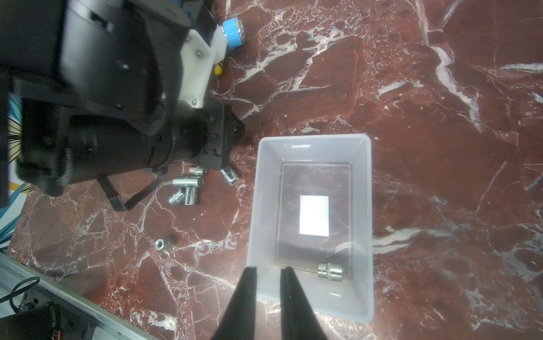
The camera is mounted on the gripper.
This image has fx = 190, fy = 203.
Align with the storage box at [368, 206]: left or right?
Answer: right
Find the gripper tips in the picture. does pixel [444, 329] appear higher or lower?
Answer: lower
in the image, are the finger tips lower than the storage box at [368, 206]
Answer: yes
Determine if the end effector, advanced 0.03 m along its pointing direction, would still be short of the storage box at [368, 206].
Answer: yes
